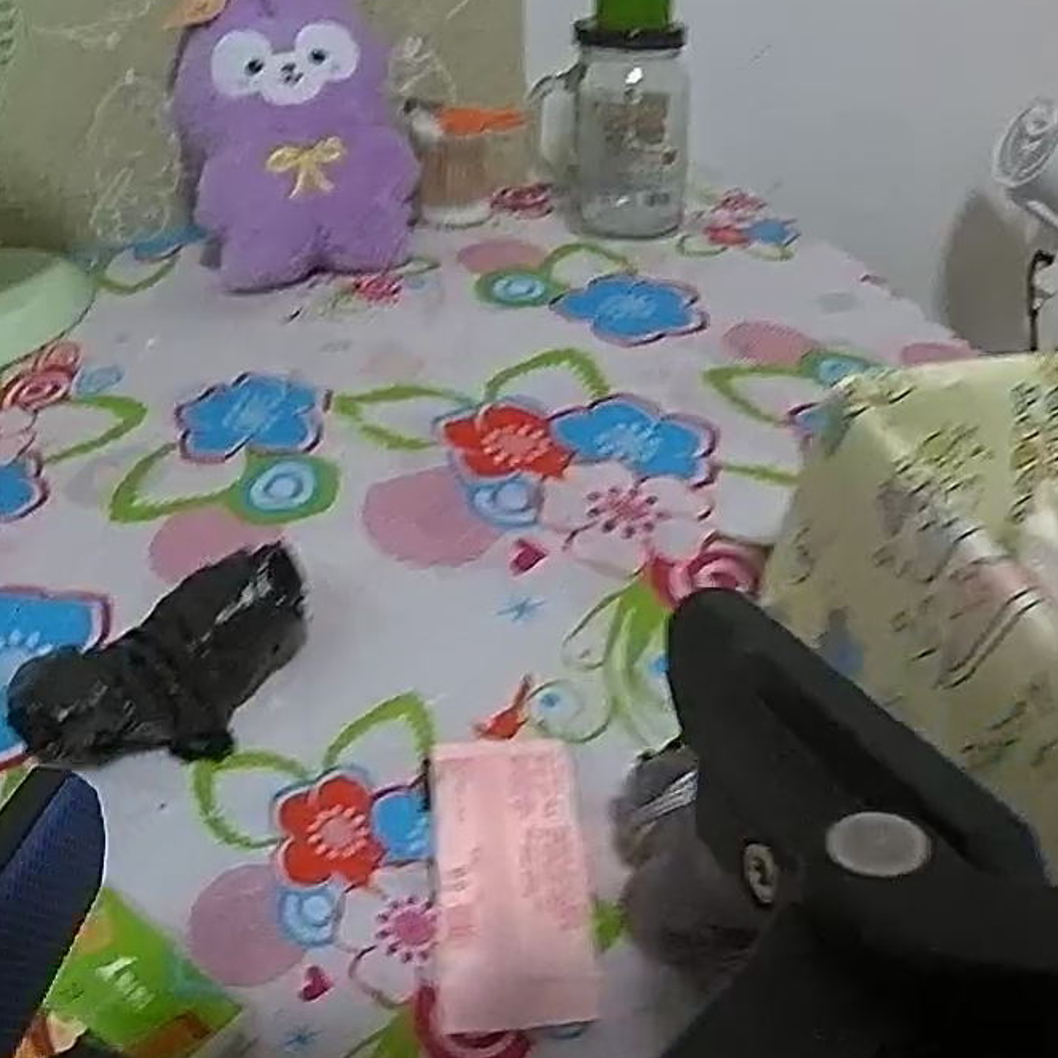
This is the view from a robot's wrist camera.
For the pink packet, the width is 4 centimetres.
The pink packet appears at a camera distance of 26 centimetres.
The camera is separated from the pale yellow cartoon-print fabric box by 24 centimetres.
